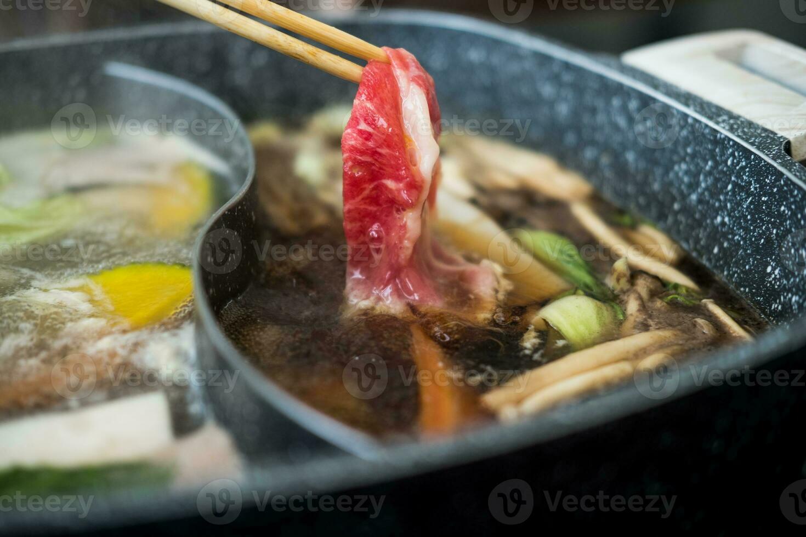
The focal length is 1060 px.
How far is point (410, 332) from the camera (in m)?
0.39
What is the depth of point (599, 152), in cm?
50.6
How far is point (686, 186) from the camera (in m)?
0.45
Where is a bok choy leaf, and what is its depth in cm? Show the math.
Pixel: (581, 320)
Edges: (538, 312), (617, 329)
Apparent size = sqrt((617 - 538)^2 + (329 - 312)^2) = 81 px
Physical size: about 3.0 cm
Depth = focal length * physical size / apparent size = 1060 * 3.0 / 81 = 39.3 cm
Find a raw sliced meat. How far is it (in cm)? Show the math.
Pixel: (399, 198)
Edges: (385, 48), (416, 304)
Apparent size = sqrt((416 - 385)^2 + (304 - 48)^2) = 258 px
Physical size: about 9.7 cm
Depth = focal length * physical size / apparent size = 1060 * 9.7 / 258 = 39.9 cm
